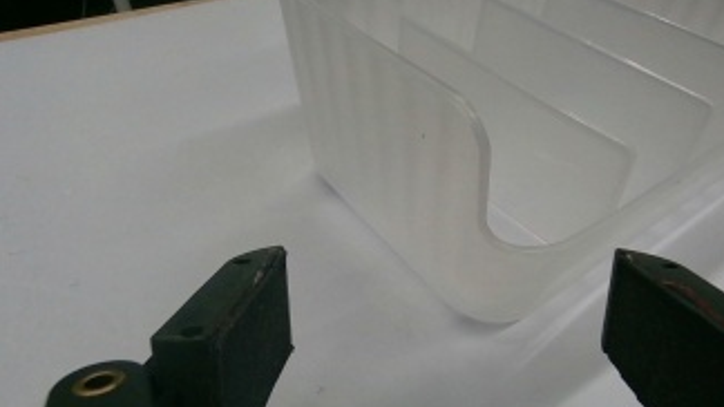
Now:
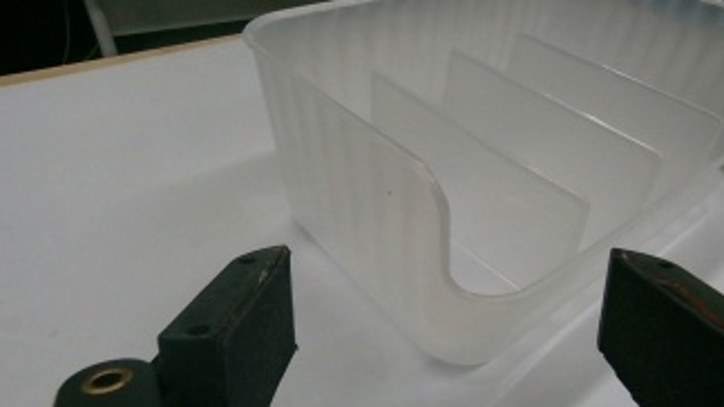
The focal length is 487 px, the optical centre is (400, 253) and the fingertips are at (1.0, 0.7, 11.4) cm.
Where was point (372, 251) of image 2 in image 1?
[400, 203]
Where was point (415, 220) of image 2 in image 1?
[451, 165]
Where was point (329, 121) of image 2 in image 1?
[358, 59]
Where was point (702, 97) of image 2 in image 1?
out of view
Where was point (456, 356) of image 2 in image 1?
[488, 313]
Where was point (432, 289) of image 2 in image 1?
[465, 241]
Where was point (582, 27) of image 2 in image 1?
out of view
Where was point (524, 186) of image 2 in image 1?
[563, 135]
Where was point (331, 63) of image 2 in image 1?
[358, 6]
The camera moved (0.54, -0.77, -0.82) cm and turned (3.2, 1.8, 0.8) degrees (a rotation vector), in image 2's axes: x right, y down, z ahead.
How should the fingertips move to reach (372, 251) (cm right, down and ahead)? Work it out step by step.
Same point in image 1: (400, 203)
Lens distortion: small
With the camera's turn undone = (400, 203) rotated by (-3.2, -1.8, -0.8) degrees = (384, 230)
Shift in y = 230 − 251 = -21 px
Pixels from centre = 230 − 253 = -23 px
Depth = (focal length × move down − pixels from centre × move ahead) ÷ shift = (487 × (-0.77) − (-23) × (-0.82)) ÷ (-21) = (-374.99 − 18.86) ÷ (-21) = -393.85 ÷ (-21) = 18.8 cm
Right of the camera = (x − centre x) × depth ÷ focal length = (372 − 400) × 18.8 ÷ 487 = -1.1 cm
Down from the camera = (y − centre y) × depth ÷ focal length = (251 − 253) × 18.8 ÷ 487 = -0.1 cm
Offset = (right, down, depth) − fingertips = (-1.1, -0.1, 18.8) − (1.0, 0.7, 11.4) = (-2.1, -0.8, 7.4) cm
If I closed now, would that point be between the fingertips? no
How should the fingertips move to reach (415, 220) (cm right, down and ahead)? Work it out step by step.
Same point in image 1: (451, 165)
Lens distortion: small
With the camera's turn undone = (451, 165) rotated by (-3.2, -1.8, -0.8) degrees = (434, 192)
Shift in y = 192 − 220 = -28 px
Pixels from centre = 192 − 253 = -61 px
Depth = (focal length × move down − pixels from centre × move ahead) ÷ shift = (487 × (-0.77) − (-61) × (-0.82)) ÷ (-28) = (-374.99 − 50.02) ÷ (-28) = -425.01 ÷ (-28) = 15.2 cm
Right of the camera = (x − centre x) × depth ÷ focal length = (415 − 400) × 15.2 ÷ 487 = 0.5 cm
Down from the camera = (y − centre y) × depth ÷ focal length = (220 − 253) × 15.2 ÷ 487 = -1.0 cm
Offset = (right, down, depth) − fingertips = (0.5, -1.0, 15.2) − (1.0, 0.7, 11.4) = (-0.5, -1.7, 3.8) cm
If I closed now, would that point be between the fingertips? no
